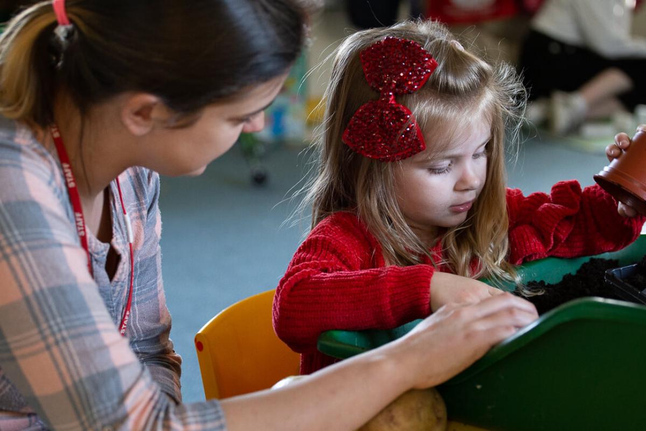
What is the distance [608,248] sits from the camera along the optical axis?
1.07 m

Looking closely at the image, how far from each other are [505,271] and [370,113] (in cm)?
26

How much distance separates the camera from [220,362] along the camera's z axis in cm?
104

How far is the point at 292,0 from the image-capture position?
733 millimetres

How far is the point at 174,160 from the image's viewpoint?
748 millimetres

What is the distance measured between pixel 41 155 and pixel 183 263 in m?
1.73

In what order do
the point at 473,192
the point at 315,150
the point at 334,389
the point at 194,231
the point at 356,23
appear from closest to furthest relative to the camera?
1. the point at 334,389
2. the point at 473,192
3. the point at 315,150
4. the point at 194,231
5. the point at 356,23

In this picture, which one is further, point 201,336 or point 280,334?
point 201,336

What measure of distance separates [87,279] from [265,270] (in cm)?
169

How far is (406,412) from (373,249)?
0.36 meters

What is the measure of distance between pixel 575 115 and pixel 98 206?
304 cm

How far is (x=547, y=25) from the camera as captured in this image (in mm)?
3523

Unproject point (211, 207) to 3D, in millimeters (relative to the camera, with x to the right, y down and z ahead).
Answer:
(-426, -32, 2904)

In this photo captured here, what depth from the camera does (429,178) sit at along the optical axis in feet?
3.22

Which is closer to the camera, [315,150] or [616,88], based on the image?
[315,150]

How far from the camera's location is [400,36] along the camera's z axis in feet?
3.29

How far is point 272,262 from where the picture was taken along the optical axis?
2.40 meters

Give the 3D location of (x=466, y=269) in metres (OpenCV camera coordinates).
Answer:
(0.19, 0.07, 1.03)

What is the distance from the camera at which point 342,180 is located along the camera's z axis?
104 cm

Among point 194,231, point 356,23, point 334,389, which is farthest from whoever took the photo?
point 356,23

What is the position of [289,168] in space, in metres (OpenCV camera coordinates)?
(-0.14, -0.20, 3.27)

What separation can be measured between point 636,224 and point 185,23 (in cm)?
70
